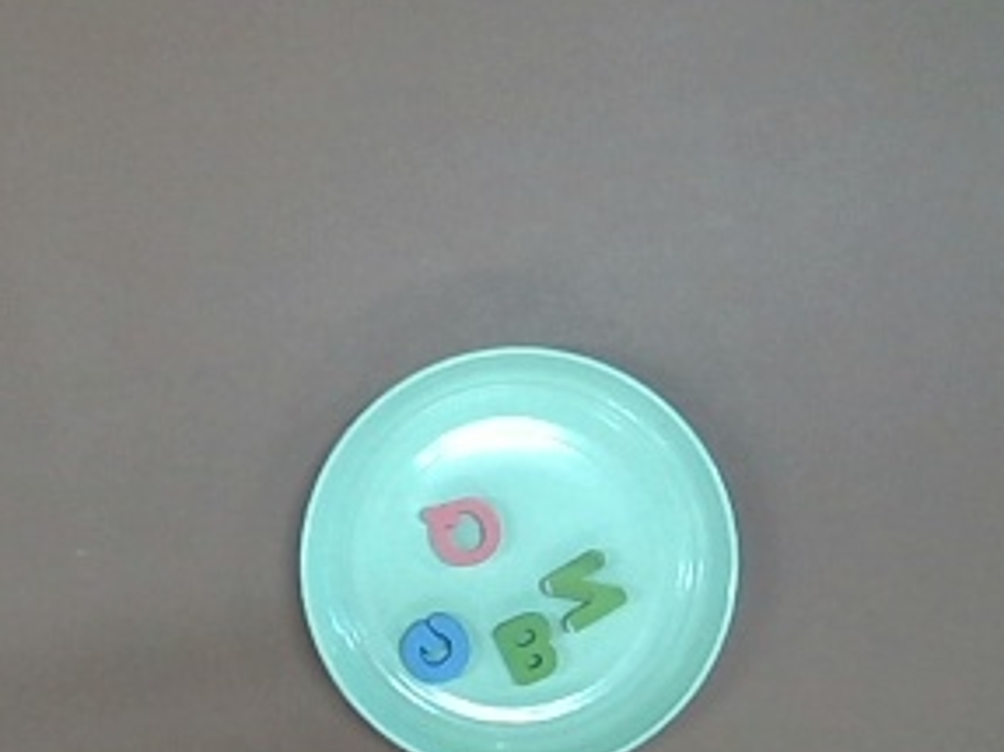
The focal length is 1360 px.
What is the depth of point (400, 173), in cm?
63.1
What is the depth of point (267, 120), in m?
0.63
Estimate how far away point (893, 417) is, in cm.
62.4
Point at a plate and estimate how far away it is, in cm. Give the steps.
Pixel: (519, 547)
Edge pixels: (302, 563), (736, 563)
Size in the image = 736 - 302 = 434 px
Physical size ≈ 19.7 cm
Distance = focal length × physical size / size in the image = 1360 × 19.7 / 434 = 61.7 cm
